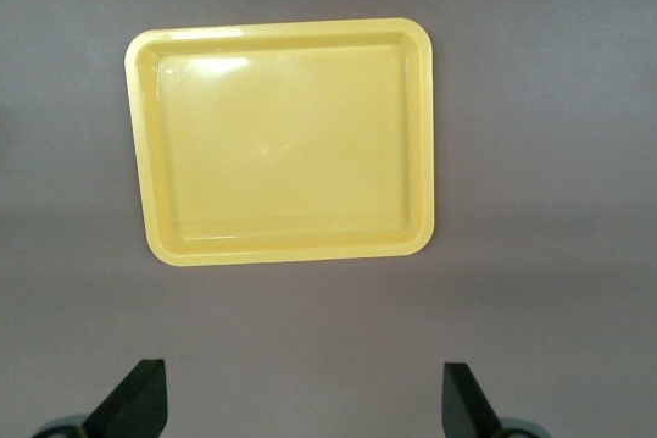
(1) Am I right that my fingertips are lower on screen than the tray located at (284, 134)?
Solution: yes
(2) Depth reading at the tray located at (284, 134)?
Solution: roughly 21.7 inches
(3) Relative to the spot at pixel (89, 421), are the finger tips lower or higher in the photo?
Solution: higher
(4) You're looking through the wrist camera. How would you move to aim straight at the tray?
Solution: 2.0 inches to the left; 3.6 inches up
